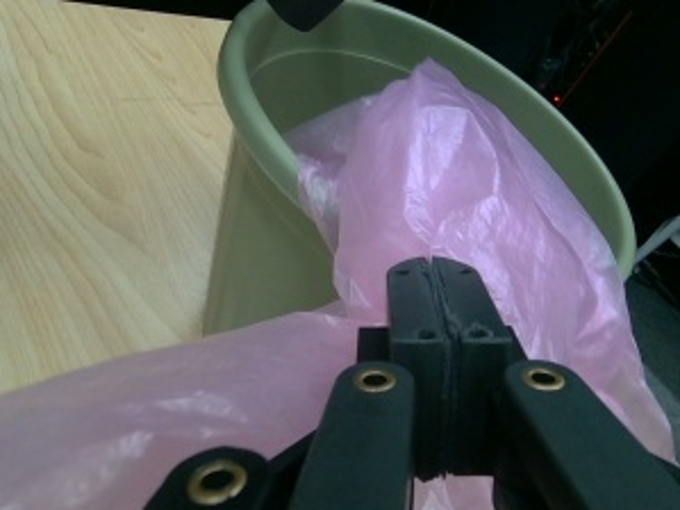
Estimate the distance between the camera and the point at (x=492, y=17). In meters, please. Leave out the unit.

1.493

Please tell me the depth of the point at (x=42, y=376) as seen from the camera. In meters, please. Leave out the unit.

0.286

Estimate the camera's range to the point at (x=333, y=486). In meters, please. Leave out the unit.

0.052

depth of the point at (x=98, y=169)
In meters, please. Leave out the unit.

0.398

I'd like the distance from the camera to the point at (x=167, y=151). In meters, please. Leave out the unit.

0.437

Find the distance between the point at (x=126, y=167) and the camera. In meters, please. Leave out the unit.

0.409

Are the camera and the point at (x=264, y=215) separated by more than 0.4 m?

No.

